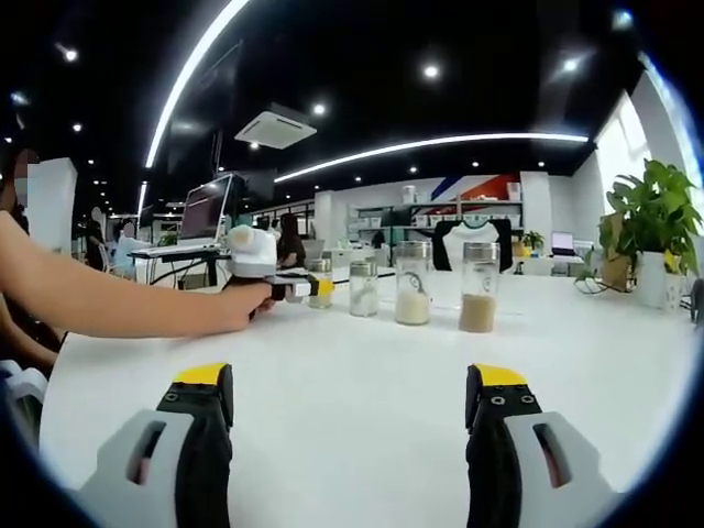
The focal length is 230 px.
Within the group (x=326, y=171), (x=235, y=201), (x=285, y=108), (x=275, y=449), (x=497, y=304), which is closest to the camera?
(x=275, y=449)

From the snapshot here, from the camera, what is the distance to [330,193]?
5.686 meters

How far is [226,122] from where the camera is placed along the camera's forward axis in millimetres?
515

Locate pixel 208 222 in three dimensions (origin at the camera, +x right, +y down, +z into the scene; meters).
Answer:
(-0.476, -0.139, 0.668)

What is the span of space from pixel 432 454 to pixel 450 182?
18.553 feet

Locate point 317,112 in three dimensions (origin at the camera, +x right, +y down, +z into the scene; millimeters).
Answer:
(-424, -1951, 2510)

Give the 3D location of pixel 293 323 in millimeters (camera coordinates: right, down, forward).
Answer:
(-86, 90, 335)

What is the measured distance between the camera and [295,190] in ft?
18.946

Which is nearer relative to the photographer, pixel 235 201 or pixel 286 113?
pixel 235 201

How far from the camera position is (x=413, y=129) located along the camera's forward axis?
339.0 centimetres

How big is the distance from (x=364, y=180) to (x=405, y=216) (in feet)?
7.900

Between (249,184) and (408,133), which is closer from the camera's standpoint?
(249,184)

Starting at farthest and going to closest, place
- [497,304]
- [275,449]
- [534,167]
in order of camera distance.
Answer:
[534,167] > [497,304] > [275,449]

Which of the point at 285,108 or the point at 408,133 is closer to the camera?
the point at 285,108

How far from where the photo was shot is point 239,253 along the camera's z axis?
29.4cm

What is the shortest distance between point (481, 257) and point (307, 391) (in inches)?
9.96

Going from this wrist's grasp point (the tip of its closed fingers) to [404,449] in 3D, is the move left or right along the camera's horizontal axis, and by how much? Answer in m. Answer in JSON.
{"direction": "right", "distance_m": 0.021}

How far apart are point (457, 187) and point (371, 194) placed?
216.2 centimetres

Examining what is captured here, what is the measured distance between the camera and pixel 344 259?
11.522 ft

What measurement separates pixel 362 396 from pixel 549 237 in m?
5.126

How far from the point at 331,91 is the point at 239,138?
5.000 feet

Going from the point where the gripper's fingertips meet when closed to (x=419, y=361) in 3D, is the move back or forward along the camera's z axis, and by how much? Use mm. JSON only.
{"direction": "forward", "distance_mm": 88}

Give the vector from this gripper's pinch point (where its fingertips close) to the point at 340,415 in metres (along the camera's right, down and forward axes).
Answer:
(-0.018, 0.051, 0.011)

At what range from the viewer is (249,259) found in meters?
0.297

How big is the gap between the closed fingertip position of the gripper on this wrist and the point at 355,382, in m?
0.074

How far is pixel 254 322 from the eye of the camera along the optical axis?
33.2 centimetres

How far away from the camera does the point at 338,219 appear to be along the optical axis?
5928 millimetres
